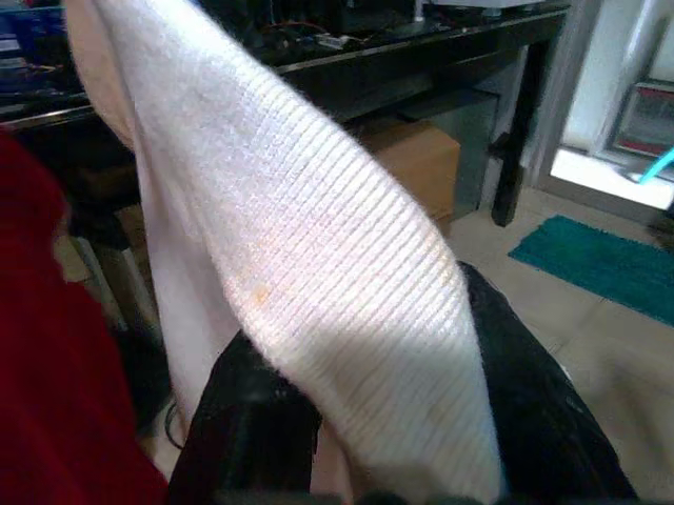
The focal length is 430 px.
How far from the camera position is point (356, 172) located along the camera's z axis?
0.196 feet

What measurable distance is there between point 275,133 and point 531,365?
0.164 feet

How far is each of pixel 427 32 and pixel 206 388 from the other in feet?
3.033

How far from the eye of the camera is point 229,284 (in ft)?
0.224

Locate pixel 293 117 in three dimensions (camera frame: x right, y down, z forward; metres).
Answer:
(-0.007, -0.019, 0.061)

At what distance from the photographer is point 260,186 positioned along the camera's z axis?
6.3cm

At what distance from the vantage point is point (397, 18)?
79.4 centimetres

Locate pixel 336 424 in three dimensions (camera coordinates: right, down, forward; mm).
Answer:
(0, 25, 61)

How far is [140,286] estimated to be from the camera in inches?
33.63

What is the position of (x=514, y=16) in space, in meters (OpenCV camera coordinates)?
(0.390, -0.527, 0.946)

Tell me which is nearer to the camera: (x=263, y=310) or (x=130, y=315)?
(x=263, y=310)

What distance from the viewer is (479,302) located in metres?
0.073

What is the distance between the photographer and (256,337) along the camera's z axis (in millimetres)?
65

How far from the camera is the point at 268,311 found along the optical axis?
2.52 inches

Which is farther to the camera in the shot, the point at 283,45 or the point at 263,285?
the point at 283,45

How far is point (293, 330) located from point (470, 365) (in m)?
0.025

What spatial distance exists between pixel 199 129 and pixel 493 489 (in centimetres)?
6.7

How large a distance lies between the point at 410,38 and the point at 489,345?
873 mm

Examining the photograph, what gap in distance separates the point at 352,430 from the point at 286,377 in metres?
0.012

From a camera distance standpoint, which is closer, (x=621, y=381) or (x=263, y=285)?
(x=263, y=285)

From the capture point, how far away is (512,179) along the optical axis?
1.315m
